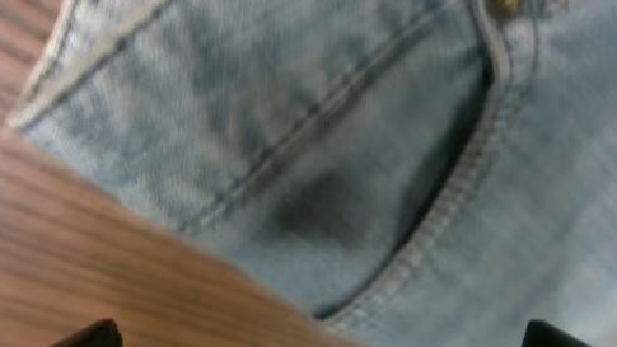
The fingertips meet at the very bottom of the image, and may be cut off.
**Question:** The denim: how do the jaws need to move on all three axes to get there in metres? Number only. Positive means right and up and forward.
**Answer:** 0.038, 0.026, 0.051

